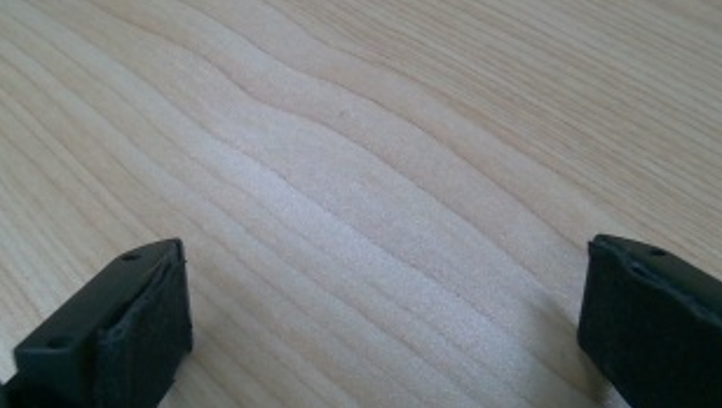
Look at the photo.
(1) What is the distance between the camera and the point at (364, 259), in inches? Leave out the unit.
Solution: 4.4
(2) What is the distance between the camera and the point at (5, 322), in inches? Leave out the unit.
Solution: 3.9
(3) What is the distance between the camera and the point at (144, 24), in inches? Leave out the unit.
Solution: 5.8
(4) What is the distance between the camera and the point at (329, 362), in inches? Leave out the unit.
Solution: 3.9
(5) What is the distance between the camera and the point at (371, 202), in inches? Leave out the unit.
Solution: 4.7
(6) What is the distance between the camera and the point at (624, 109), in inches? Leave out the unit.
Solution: 5.4
